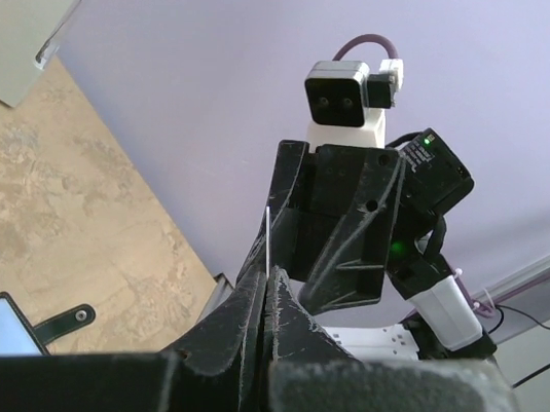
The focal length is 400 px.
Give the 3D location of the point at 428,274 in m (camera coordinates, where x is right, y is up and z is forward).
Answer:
(0.144, -0.065, 0.371)

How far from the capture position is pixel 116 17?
2.266ft

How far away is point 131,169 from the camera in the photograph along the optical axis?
28.18 inches

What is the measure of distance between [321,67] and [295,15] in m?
0.437

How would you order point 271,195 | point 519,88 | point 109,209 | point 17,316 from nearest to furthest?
1. point 271,195
2. point 17,316
3. point 109,209
4. point 519,88

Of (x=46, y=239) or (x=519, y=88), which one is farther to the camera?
(x=519, y=88)

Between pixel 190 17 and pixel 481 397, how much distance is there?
747 millimetres

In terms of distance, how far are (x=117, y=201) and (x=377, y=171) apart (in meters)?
0.479

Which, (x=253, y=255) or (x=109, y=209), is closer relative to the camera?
(x=253, y=255)

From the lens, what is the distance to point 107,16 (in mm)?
691

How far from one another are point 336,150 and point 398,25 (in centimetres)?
47.9

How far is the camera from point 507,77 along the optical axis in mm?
657

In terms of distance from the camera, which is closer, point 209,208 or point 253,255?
point 253,255

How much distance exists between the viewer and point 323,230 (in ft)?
0.924

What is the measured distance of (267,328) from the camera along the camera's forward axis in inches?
3.57

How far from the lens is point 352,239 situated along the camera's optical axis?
231 mm

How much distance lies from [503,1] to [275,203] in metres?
0.609

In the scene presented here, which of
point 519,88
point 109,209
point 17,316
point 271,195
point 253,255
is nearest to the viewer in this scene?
point 253,255

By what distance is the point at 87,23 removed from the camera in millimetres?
696

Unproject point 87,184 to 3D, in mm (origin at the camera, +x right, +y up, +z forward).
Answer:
(-266, 31, 577)

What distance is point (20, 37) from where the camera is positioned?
1.535ft

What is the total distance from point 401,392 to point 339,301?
210mm

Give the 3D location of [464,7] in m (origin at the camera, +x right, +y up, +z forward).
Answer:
(0.306, 0.321, 0.635)
